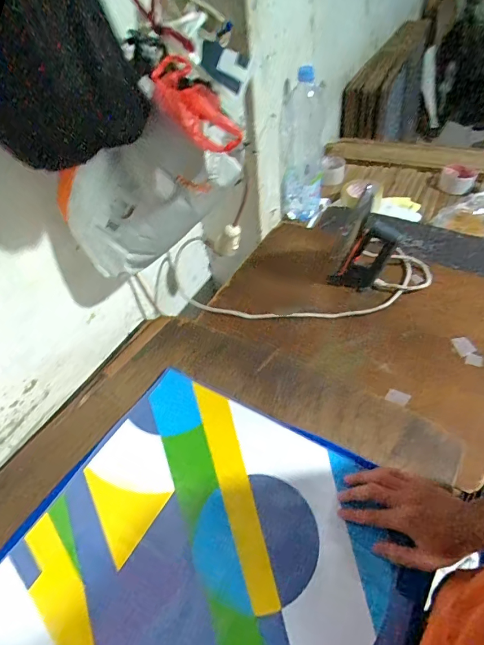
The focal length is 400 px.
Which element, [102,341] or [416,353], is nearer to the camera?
[416,353]

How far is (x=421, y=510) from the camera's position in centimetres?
51.1

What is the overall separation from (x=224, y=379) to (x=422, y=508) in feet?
1.24

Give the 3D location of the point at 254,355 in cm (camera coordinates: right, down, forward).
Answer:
(2.4, 6.3, 76.0)

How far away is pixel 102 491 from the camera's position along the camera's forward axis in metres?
0.61

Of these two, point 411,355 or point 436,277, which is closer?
point 411,355

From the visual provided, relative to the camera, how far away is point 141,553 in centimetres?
55.8

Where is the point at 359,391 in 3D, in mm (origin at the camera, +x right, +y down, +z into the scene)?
(205, 120, 699)

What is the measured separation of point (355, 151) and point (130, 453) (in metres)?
1.14

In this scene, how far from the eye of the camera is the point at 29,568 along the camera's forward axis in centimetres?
54.9

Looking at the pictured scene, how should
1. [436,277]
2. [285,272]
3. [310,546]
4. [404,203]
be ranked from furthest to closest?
[404,203]
[285,272]
[436,277]
[310,546]

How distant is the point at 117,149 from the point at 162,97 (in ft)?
0.30

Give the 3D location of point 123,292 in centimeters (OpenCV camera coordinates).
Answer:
(-24.9, -6.2, 84.0)

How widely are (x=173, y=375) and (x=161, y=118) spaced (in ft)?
1.37

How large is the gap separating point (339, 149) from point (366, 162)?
0.10 metres

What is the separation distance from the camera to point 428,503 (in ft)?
1.69

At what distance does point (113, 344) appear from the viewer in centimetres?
87.4

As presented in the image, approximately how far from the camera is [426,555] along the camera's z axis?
1.620 feet

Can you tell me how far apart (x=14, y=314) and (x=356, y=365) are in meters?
0.59

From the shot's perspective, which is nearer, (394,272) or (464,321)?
(464,321)

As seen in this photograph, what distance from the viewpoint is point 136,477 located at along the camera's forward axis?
62.0 cm

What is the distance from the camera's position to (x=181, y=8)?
617mm

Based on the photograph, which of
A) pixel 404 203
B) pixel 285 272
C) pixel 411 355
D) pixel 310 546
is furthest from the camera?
pixel 404 203
